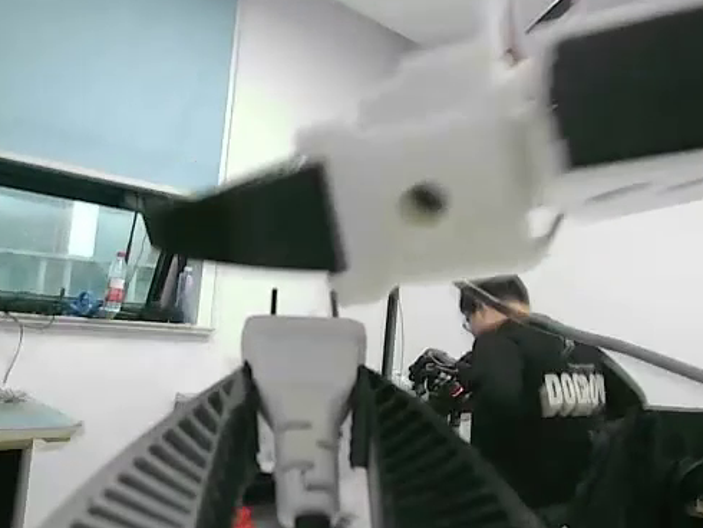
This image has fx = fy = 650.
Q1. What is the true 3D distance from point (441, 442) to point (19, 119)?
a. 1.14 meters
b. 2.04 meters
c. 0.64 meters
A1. b

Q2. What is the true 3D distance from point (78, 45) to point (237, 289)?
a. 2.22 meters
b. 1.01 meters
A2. b

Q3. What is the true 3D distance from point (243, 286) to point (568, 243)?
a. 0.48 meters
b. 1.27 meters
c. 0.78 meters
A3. b

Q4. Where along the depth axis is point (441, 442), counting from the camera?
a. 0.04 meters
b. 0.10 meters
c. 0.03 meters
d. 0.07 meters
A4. b

